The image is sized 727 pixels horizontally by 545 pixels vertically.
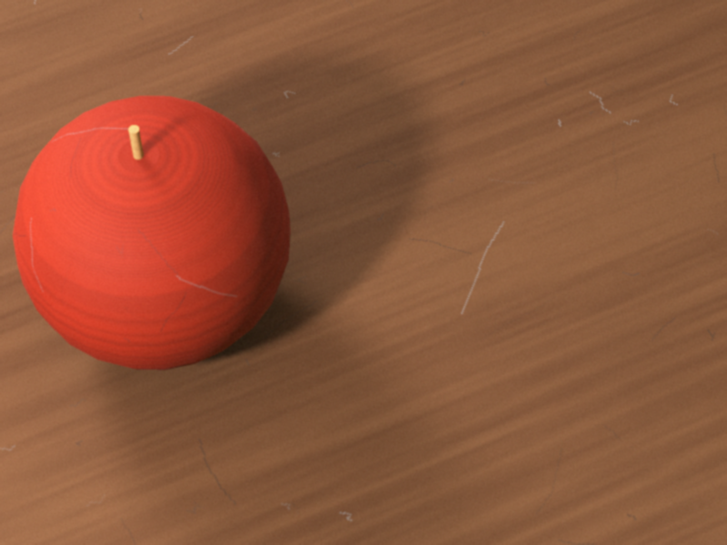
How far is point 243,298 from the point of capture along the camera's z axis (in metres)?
0.543

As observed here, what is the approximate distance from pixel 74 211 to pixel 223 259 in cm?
3.7

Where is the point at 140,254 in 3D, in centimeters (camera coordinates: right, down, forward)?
(-5.3, -0.4, 52.8)

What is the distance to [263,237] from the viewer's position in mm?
543

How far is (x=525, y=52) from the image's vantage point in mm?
634

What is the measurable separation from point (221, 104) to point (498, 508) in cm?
15.0

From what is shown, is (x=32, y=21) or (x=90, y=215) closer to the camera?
(x=90, y=215)

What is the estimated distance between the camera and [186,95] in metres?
0.629

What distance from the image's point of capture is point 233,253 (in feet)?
1.758

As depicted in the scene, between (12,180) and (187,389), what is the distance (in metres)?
0.086

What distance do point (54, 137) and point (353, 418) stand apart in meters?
0.104

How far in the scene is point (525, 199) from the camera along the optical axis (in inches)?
23.80

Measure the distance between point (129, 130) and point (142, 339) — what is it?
5.1 cm

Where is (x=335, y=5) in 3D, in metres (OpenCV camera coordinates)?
(-0.008, -0.078, 0.646)

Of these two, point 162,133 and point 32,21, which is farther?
point 32,21

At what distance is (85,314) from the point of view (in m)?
0.537

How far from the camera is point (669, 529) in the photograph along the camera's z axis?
0.546 m

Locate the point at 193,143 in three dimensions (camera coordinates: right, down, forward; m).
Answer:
(-0.041, -0.031, 0.540)

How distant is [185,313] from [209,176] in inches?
1.32

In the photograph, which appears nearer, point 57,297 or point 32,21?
point 57,297

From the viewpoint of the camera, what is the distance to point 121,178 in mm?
533
